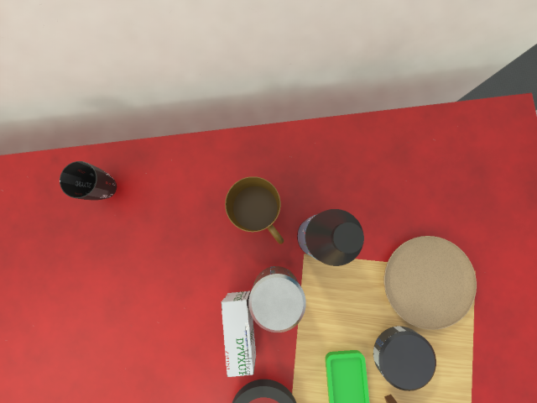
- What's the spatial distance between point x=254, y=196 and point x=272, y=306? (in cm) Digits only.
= 19
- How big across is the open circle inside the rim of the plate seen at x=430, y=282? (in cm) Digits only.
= 14
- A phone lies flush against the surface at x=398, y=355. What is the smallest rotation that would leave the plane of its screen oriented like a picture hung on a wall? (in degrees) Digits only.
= 90
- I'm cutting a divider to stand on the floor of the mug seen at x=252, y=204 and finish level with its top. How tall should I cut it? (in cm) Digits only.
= 7
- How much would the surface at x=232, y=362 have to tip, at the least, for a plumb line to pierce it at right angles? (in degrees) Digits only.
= 0
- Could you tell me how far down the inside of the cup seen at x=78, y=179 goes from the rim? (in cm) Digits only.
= 7
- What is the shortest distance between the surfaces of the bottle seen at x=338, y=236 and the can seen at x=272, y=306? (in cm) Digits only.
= 4
